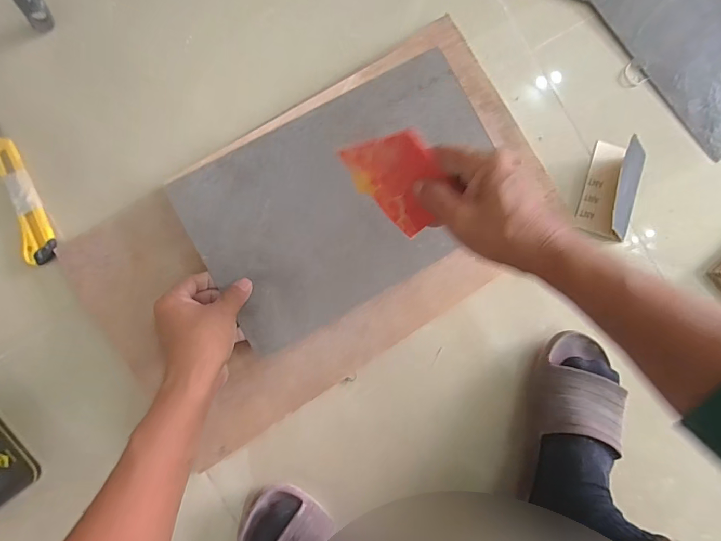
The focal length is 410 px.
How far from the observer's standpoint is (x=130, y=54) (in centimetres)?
49.0

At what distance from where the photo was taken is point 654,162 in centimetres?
54.6

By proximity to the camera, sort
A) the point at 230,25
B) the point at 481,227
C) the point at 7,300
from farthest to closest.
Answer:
1. the point at 230,25
2. the point at 7,300
3. the point at 481,227

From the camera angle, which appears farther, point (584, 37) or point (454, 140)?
point (584, 37)

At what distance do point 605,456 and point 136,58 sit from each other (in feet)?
2.324

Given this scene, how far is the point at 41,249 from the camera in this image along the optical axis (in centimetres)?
43.2

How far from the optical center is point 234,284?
1.375 feet

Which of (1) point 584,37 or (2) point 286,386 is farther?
(1) point 584,37

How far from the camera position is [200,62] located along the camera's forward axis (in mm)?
514

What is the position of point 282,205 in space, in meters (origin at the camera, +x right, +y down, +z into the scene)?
(-0.085, -0.069, 0.441)

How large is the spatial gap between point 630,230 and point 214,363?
1.682 ft

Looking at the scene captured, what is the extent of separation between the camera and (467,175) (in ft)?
1.080

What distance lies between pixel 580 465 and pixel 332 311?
29.9 cm

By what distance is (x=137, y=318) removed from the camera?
17.45 inches

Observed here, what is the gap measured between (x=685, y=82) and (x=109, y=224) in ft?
2.359

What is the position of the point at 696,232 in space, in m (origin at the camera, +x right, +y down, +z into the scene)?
(0.422, -0.047, 0.552)

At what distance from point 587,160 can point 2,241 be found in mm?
702

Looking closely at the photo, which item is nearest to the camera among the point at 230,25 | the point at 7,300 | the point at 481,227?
the point at 481,227

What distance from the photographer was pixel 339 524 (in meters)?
0.496

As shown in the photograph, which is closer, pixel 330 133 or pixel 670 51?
pixel 330 133

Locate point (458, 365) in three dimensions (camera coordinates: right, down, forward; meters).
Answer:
(0.116, 0.115, 0.509)

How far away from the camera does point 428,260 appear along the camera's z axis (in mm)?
473

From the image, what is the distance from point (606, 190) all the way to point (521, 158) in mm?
121
